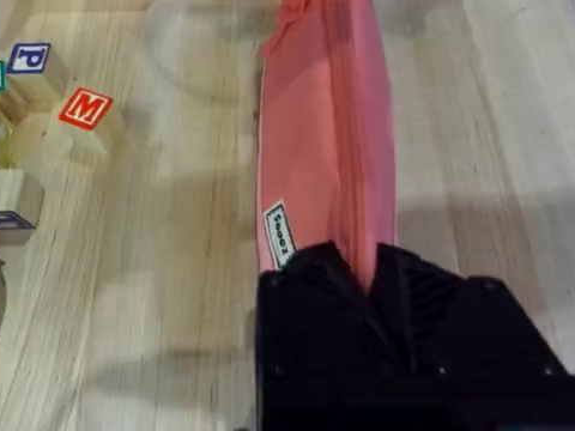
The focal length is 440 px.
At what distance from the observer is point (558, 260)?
282 mm

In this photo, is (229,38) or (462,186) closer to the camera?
(462,186)

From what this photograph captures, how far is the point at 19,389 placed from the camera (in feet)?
0.795

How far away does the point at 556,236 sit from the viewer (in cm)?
28.8

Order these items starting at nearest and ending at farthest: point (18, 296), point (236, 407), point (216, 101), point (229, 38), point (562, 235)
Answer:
point (236, 407)
point (18, 296)
point (562, 235)
point (216, 101)
point (229, 38)

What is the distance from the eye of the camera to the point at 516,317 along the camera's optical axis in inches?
5.22

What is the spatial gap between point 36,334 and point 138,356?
0.067 m

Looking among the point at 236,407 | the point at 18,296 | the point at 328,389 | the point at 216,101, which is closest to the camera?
the point at 328,389

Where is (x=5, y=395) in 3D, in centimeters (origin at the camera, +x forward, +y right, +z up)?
(24.1, -16.5, -10.6)

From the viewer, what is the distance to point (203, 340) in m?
0.257

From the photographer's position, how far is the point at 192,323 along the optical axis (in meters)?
0.260

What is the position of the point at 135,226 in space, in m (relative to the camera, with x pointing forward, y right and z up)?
(0.285, -0.102, -0.008)

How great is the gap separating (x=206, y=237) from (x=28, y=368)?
0.133m

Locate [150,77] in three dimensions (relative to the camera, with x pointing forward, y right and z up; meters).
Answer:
(0.337, -0.108, 0.109)

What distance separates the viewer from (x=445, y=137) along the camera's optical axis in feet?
1.042

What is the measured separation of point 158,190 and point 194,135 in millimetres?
50

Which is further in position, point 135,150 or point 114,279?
point 135,150

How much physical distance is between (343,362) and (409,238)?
0.183m

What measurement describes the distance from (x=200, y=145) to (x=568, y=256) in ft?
0.811

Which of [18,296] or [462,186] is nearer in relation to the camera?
[18,296]

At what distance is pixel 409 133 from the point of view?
12.54 inches

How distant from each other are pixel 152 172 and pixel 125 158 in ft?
0.082

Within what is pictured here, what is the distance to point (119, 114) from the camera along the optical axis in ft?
0.993
